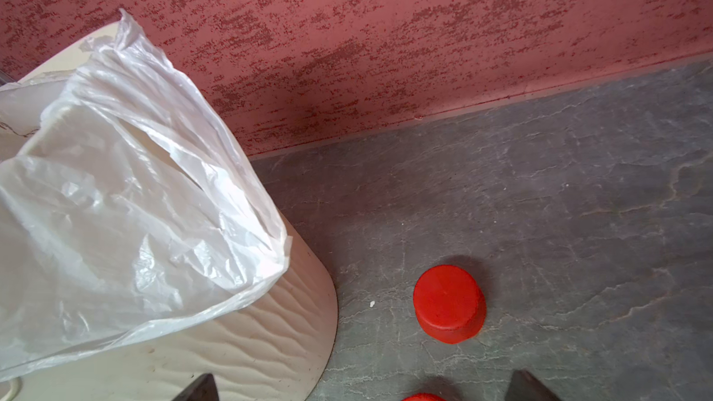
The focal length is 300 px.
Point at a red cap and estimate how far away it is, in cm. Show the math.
Location: (449, 301)
Opposite edges: (416, 314), (482, 293)
Apparent size = √((482 - 416)² + (314 - 293)²) = 69 px
Actual size ≈ 6.5 cm
Depth = focal length × actual size / apparent size = 300 × 6.5 / 69 = 28.3 cm
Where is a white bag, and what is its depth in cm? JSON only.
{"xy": [117, 236], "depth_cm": 12.9}
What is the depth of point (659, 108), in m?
0.338
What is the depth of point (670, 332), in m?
0.240
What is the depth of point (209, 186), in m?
0.132
